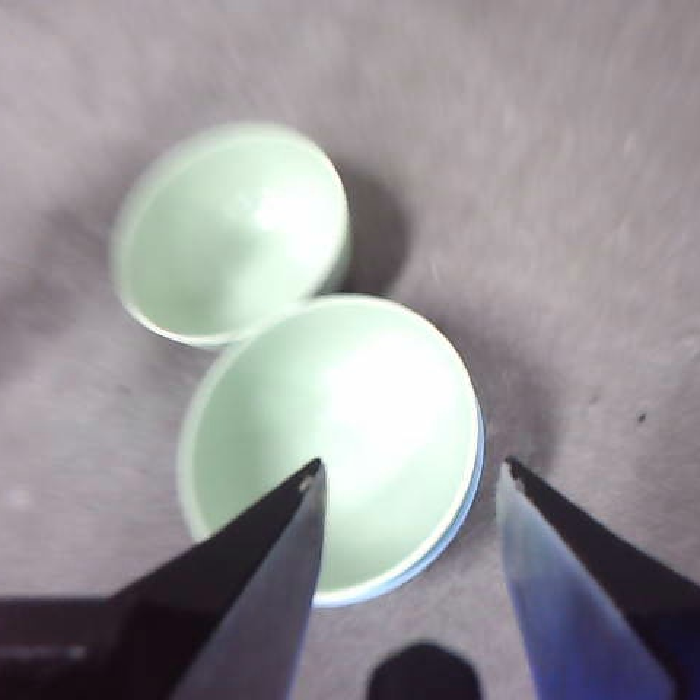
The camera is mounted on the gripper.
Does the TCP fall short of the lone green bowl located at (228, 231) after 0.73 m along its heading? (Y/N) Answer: N
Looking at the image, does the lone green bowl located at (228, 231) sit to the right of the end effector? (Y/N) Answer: N
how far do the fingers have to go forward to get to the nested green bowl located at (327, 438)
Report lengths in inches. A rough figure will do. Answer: 8 in
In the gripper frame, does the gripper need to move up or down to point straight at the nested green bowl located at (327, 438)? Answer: down
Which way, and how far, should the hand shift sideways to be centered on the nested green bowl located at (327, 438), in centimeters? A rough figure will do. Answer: 5 cm to the left
